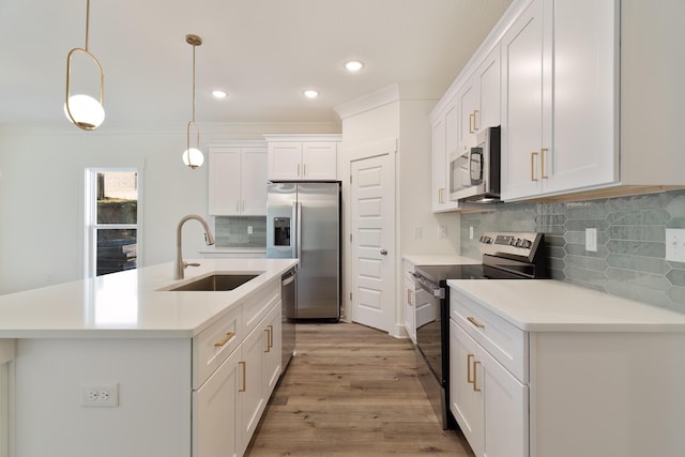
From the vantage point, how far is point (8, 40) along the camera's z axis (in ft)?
8.66

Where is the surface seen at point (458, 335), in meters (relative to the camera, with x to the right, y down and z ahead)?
(0.61, 0.57, 1.70)

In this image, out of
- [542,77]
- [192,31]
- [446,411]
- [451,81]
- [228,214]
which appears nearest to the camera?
[542,77]

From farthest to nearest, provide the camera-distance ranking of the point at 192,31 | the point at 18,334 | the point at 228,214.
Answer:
the point at 228,214 > the point at 192,31 > the point at 18,334

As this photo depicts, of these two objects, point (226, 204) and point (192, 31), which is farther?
point (226, 204)

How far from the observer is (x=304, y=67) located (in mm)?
3117

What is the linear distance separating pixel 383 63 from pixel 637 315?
2.73 m

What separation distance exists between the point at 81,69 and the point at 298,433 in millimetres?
3830

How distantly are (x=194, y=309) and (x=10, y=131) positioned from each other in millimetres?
6051

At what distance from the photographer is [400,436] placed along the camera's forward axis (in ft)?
5.96

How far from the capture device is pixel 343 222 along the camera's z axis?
162 inches

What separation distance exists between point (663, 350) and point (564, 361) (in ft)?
1.02

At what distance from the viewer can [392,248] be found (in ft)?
11.5

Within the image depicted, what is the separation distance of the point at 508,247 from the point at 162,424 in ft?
6.86

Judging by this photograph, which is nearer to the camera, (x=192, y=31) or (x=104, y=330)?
(x=104, y=330)

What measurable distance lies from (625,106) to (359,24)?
1968 millimetres

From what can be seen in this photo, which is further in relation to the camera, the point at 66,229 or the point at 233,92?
the point at 66,229

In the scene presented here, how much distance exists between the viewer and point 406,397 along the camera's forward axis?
2.21 m

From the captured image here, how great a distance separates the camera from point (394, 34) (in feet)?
8.46

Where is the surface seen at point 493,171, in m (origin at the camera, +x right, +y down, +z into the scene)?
(0.89, -0.33, 1.88)

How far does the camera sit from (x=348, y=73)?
3.21 meters

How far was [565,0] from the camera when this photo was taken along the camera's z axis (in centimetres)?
128

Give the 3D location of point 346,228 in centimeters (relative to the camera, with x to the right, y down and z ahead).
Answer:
(5, 0, 409)
